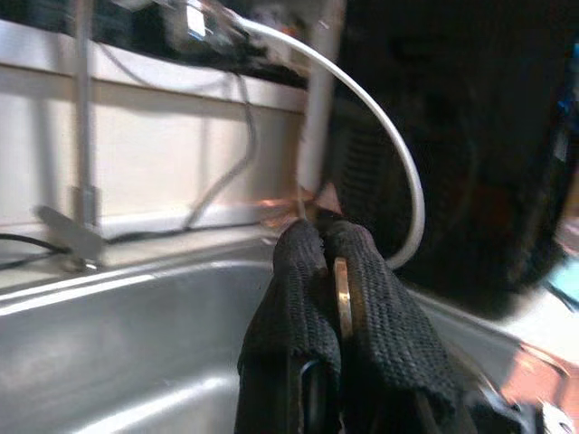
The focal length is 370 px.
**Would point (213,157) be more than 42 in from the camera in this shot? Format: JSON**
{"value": false}

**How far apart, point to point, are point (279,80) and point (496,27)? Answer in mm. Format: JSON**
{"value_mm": 311}

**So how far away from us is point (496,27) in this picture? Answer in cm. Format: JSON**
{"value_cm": 37.3}

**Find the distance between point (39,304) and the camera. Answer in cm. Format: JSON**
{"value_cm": 33.7}

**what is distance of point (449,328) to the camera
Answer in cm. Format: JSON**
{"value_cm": 39.8}

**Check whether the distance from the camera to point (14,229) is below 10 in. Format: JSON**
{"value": false}

